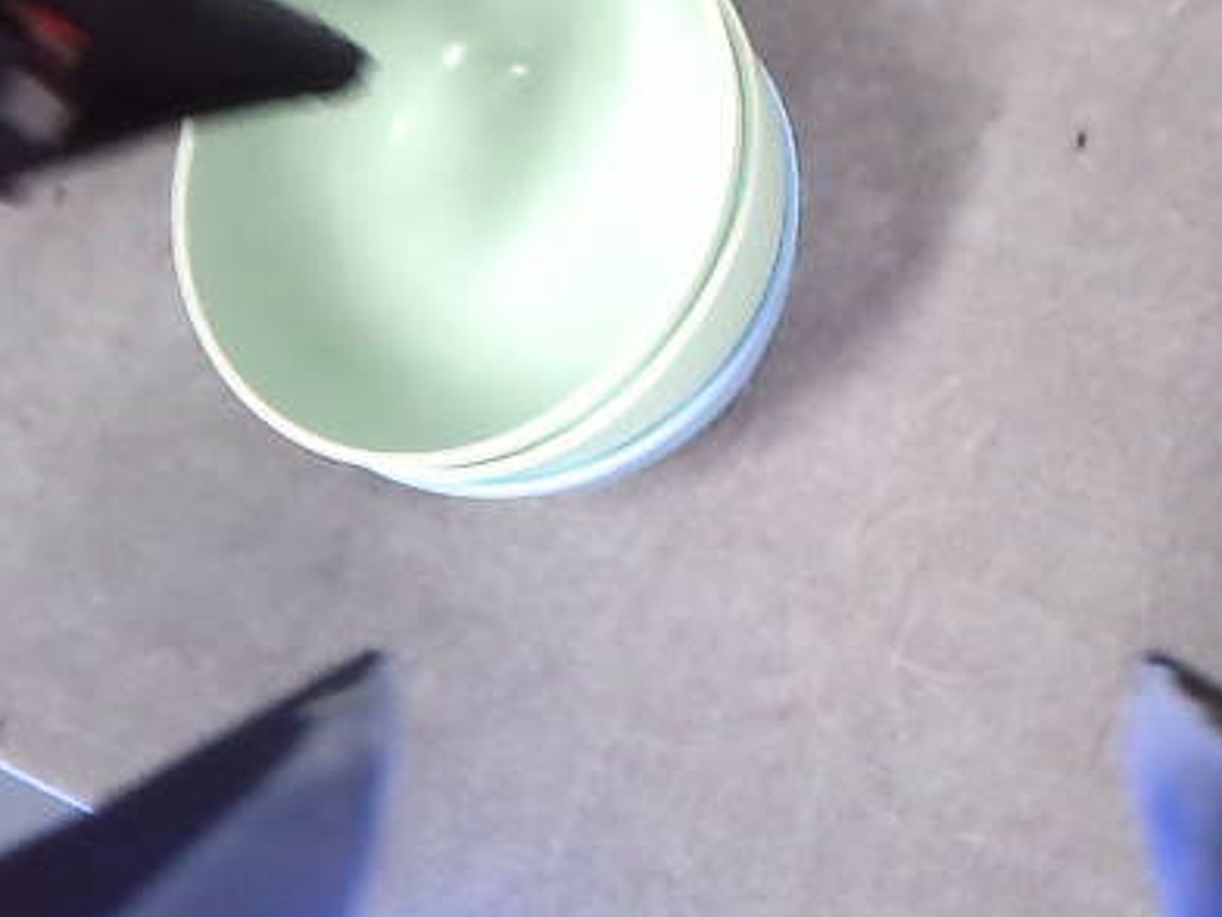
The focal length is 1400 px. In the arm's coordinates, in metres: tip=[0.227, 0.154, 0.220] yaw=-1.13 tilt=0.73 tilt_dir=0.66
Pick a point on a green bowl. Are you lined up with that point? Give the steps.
Green bowl: at (441, 257)
Spot straight below the gripper: (926, 821)
Error right in the image ≈ -0.120 m
Error up in the image ≈ 0.140 m
Image right, in the arm's axes = (cos(yaw), sin(yaw)) = (cos(-1.13), sin(-1.13)) = (0.427, -0.904)
Image up, in the arm's axes = (-sin(yaw), cos(yaw)) = (0.904, 0.427)
Move = error right × image right + error up × image up = -0.120 × (0.427, -0.904) + 0.140 × (0.904, 0.427) = (0.075, 0.168) m
Goal = tip + move = (0.227, 0.154) + (0.075, 0.168) = (0.302, 0.322) m
Distance to move = √(0.075² + 0.168²) = 0.184 m
Lined up (within 0.02 m)? 0.184 ≥ 0.02, so no
